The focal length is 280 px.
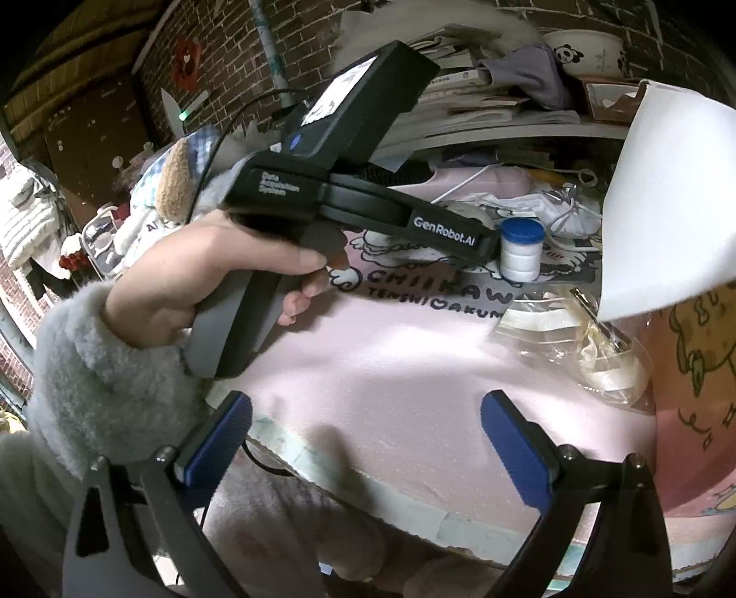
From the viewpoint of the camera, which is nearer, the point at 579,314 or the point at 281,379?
the point at 579,314

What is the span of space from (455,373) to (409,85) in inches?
5.62

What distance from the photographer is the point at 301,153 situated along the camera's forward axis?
104mm

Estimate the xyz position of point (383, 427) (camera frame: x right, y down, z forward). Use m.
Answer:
(0.007, 0.055, 0.125)

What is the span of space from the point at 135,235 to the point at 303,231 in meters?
0.33

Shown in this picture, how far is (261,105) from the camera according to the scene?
2.325ft

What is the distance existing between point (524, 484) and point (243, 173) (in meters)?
0.14

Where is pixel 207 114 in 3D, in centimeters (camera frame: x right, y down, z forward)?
(-66.6, -82.0, 81.4)

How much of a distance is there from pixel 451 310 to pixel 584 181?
0.26 m

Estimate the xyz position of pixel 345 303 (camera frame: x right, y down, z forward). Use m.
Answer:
(-0.016, -0.005, 0.201)

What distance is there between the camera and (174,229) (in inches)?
11.58

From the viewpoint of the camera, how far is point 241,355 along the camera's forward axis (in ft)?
0.52

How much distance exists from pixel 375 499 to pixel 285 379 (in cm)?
9.0

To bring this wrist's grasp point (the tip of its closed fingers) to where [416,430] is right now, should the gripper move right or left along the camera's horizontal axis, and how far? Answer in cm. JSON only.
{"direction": "right", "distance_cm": 2.1}

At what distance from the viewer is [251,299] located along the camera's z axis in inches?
5.61

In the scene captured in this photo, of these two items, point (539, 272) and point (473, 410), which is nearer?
point (473, 410)

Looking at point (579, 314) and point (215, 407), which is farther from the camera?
point (215, 407)

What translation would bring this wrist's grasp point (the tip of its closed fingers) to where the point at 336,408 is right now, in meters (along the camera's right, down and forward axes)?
(-0.017, 0.014, 0.010)

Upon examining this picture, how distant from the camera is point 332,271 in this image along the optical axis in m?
0.24

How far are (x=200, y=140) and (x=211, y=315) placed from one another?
13.27 inches

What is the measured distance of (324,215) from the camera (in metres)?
0.11

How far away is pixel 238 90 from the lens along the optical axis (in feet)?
2.26

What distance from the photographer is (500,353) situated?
0.14 m

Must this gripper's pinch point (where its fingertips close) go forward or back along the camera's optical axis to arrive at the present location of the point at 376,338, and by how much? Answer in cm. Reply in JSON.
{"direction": "forward", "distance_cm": 3.9}

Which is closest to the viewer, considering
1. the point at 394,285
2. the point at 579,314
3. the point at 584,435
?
the point at 584,435

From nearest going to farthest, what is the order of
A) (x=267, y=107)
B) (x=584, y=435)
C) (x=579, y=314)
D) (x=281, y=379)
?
(x=584, y=435) < (x=579, y=314) < (x=281, y=379) < (x=267, y=107)

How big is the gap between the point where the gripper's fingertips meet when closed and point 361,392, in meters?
0.02
